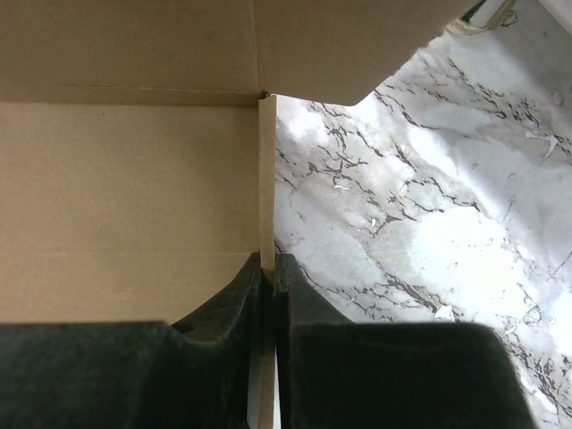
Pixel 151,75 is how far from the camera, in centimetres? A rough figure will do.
Approx. 11 centimetres

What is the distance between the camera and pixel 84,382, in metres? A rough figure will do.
Approx. 0.03 metres

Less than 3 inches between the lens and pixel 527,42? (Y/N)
N

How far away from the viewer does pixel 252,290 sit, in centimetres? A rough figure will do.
Approx. 10 centimetres

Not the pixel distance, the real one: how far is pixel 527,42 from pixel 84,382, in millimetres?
Approx. 194 millimetres

